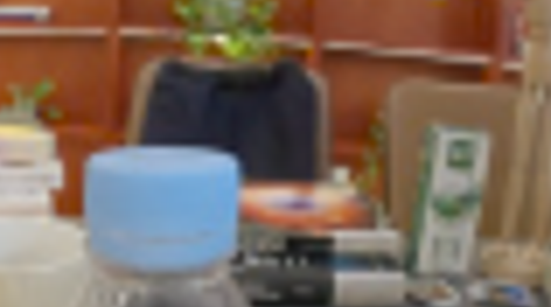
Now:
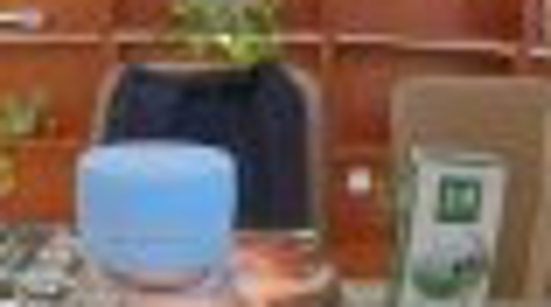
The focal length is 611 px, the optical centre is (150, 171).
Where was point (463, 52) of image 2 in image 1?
[439, 62]
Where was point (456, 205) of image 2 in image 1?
[460, 157]
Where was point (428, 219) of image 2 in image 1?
[443, 165]
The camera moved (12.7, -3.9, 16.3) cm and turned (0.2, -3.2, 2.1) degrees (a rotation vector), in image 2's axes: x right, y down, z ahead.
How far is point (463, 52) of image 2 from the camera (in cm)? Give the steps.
Same point in image 1: (439, 62)
Lens distortion: too large to triangulate
Depth by eye: about 218.7 cm
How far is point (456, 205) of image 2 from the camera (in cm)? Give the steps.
Same point in image 1: (460, 157)
Lens distortion: too large to triangulate
Depth by eye: about 30.0 cm
